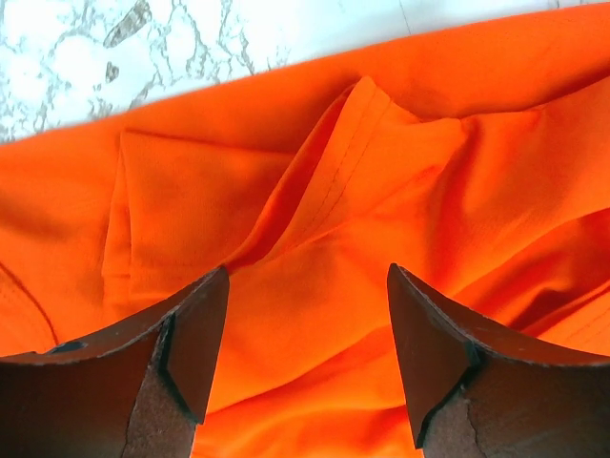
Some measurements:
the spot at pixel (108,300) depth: 17.3 cm
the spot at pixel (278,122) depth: 16.8 cm
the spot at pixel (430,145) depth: 16.2 cm
